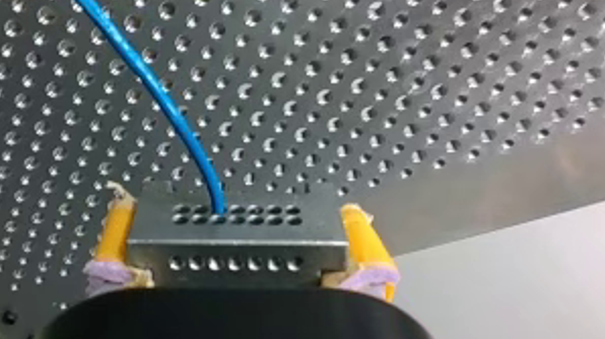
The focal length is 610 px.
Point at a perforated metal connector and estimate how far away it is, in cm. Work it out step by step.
Pixel: (266, 244)
Edge pixels: (130, 236), (344, 236)
Size in pixels = 344 − 130 = 214 px
True size ≈ 4.0 cm
Distance = focal length × true size / size in pixels = 610 × 4.0 / 214 = 11.4 cm
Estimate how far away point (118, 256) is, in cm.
11.4
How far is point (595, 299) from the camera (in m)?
0.438
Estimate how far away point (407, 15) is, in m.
0.319
